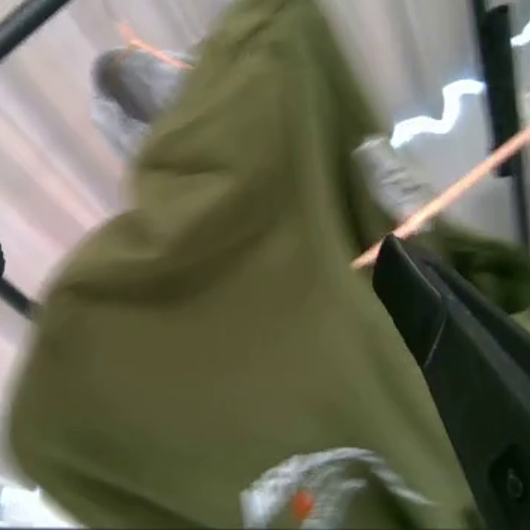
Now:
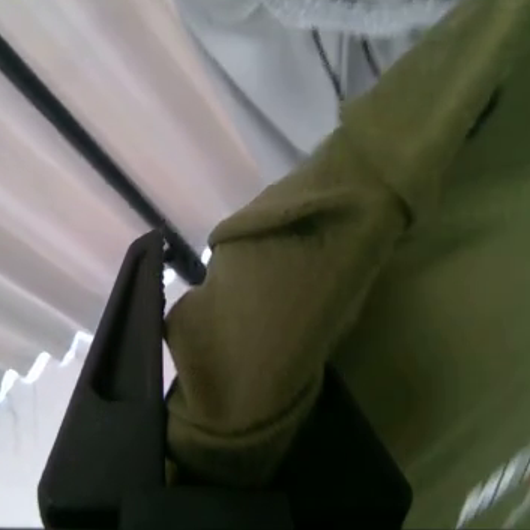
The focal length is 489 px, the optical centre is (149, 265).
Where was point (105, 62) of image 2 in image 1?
[9, 223]
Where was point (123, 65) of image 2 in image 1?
[25, 224]
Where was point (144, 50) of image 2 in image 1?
[43, 209]
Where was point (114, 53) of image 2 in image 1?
[16, 215]
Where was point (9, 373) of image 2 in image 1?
out of view
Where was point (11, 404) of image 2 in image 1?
out of view
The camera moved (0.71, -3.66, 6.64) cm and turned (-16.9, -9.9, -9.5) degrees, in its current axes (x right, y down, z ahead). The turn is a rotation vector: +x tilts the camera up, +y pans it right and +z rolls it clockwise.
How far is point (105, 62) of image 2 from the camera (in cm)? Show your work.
Match in image 1: (9, 223)
Lens distortion: small
Without the rotation = (9, 223) rotated by (16.9, 9.9, 9.5) degrees = (111, 57)
Disparity in x = 111 - 105 = 6 px, too small to triangulate
Estimated depth ≈ 106.3 cm
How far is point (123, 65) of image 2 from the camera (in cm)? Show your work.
Match in image 1: (25, 224)
Lens distortion: small
Without the rotation = (25, 224) rotated by (16.9, 9.9, 9.5) degrees = (127, 60)
Disparity in y = 60 - 65 = -5 px, too small to triangulate
Estimated depth ≈ 107.5 cm
